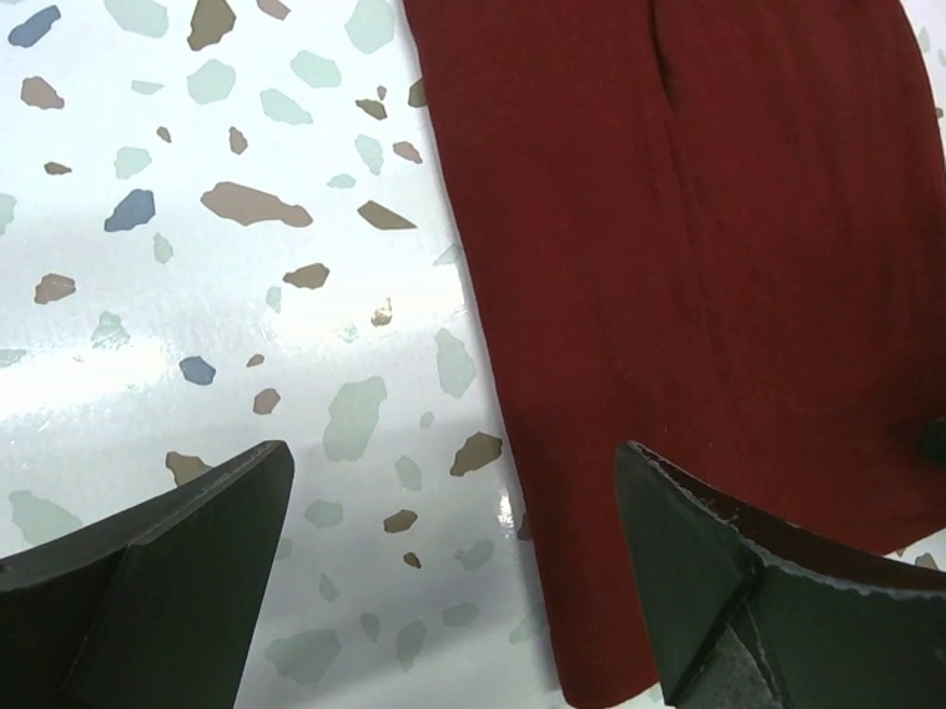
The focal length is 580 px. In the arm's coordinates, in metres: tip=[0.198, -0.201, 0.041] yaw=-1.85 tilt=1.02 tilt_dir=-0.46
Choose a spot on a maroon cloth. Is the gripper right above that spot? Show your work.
Maroon cloth: at (698, 195)
Going straight down, the gripper lands at: (426, 452)
Gap right in the image ~ 0.103 m
Gap up in the image ~ 0.096 m
Image right, in the arm's axes = (cos(yaw), sin(yaw)) = (cos(-1.85), sin(-1.85)) = (-0.276, -0.961)
Image up, in the arm's axes = (-sin(yaw), cos(yaw)) = (0.961, -0.276)
Move = gap right * image right + gap up * image up = 0.103 * (-0.276, -0.961) + 0.096 * (0.961, -0.276) = (0.064, -0.125) m
Goal = tip + move = (0.198, -0.201) + (0.064, -0.125) = (0.262, -0.326) m
Length of the move = sqrt(0.064**2 + (-0.125)**2) = 0.140 m
Lined up (within 0.02 m)? 0.140 >= 0.02, so no
